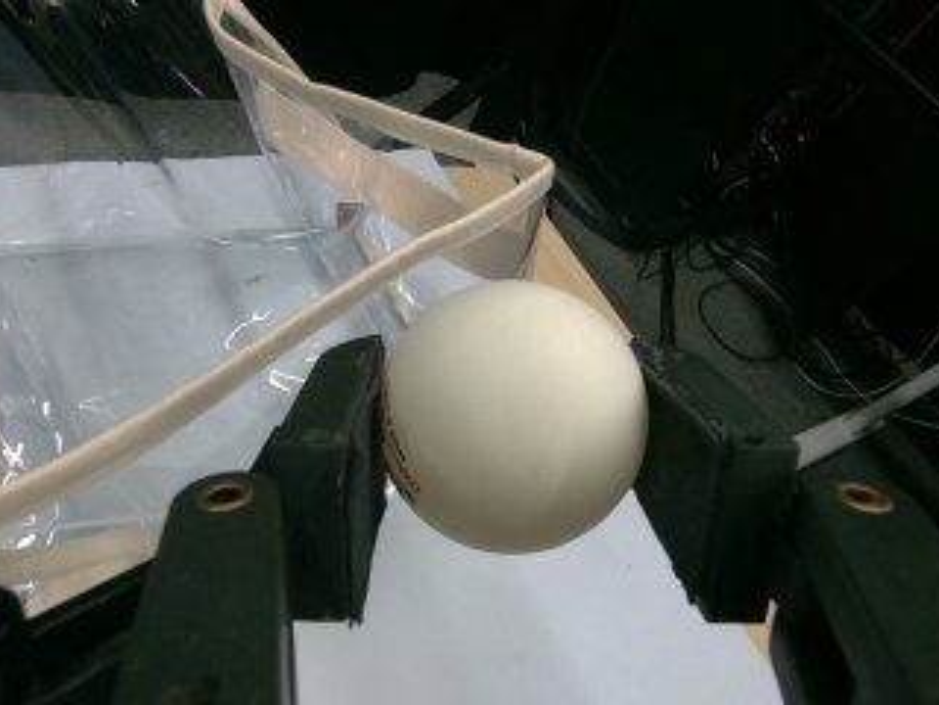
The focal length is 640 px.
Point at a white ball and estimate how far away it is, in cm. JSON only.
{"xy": [512, 395], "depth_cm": 8.3}
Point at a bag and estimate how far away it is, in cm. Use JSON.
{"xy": [142, 215], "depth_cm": 39.7}
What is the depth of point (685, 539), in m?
0.080
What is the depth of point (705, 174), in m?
1.569
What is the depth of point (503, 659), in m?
0.320
